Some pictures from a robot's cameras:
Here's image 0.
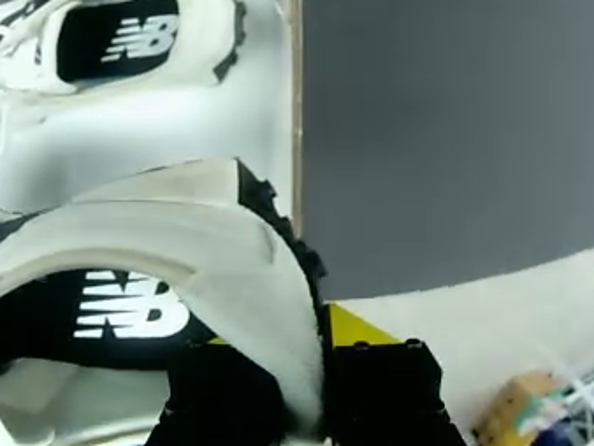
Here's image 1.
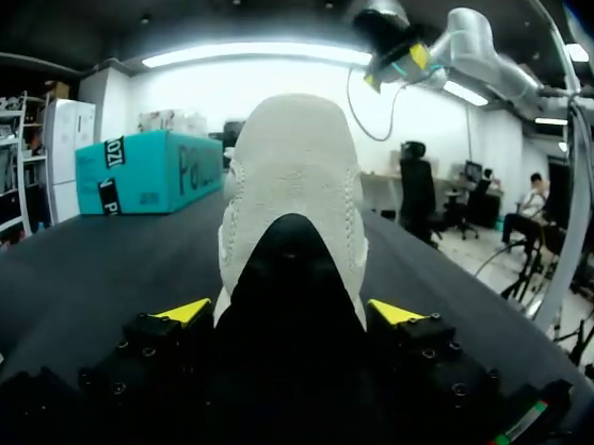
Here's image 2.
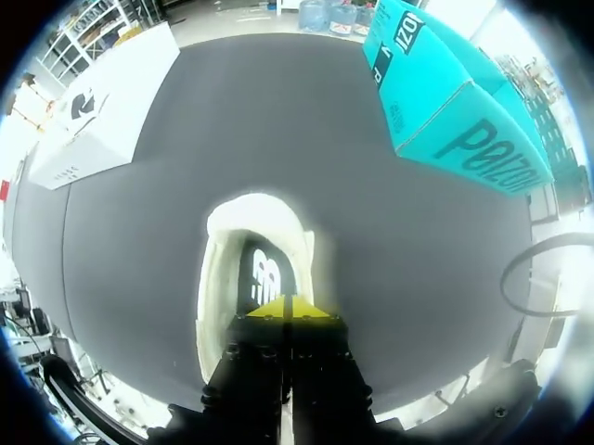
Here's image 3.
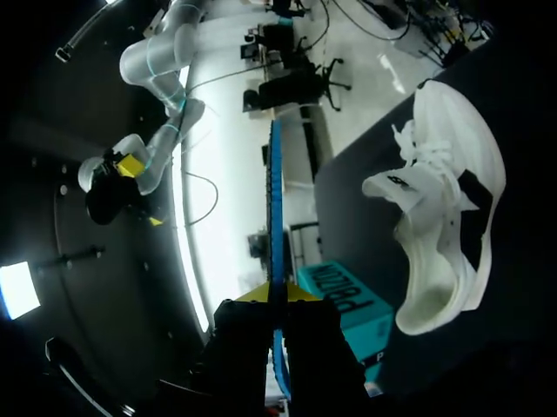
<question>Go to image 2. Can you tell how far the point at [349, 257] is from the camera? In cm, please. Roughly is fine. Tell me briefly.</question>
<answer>About 20 centimeters from the camera.</answer>
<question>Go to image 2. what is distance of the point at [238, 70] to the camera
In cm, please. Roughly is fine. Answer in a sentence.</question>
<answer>I'd say 24 centimeters.</answer>
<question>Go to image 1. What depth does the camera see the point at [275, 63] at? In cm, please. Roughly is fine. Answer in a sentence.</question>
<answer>It's 273 centimeters away.</answer>
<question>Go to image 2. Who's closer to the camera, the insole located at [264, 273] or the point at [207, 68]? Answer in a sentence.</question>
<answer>The closer one is the insole located at [264, 273].</answer>
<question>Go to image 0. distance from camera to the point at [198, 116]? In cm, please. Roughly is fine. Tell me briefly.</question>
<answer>29 centimeters, roughly.</answer>
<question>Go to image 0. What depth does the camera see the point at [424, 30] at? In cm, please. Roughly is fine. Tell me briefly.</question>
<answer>Roughly 28 centimeters from the viewpoint.</answer>
